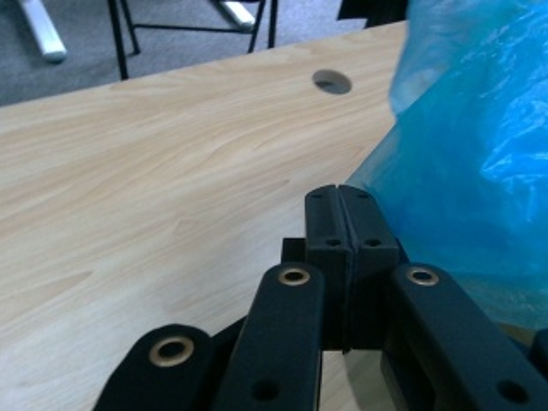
Seen from the camera, of the spot at (x=112, y=64) and the spot at (x=43, y=245) the further one is the spot at (x=112, y=64).
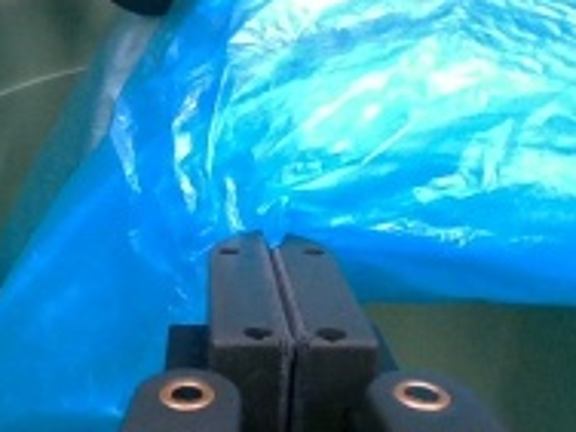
Seen from the camera, of the spot at (x=145, y=237) and the spot at (x=387, y=415) the further one is the spot at (x=145, y=237).
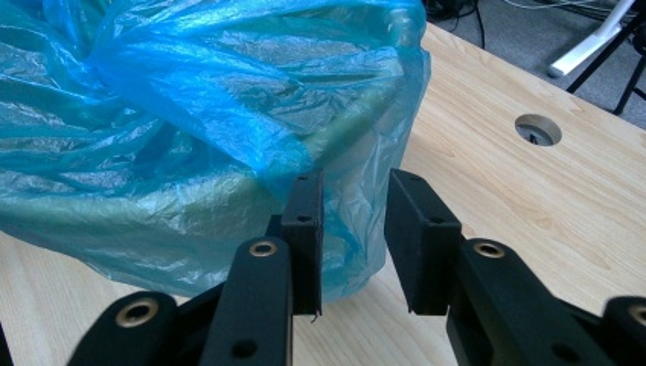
Seen from the camera, of the spot at (x=457, y=182) and the spot at (x=191, y=331) the further one is the spot at (x=457, y=182).
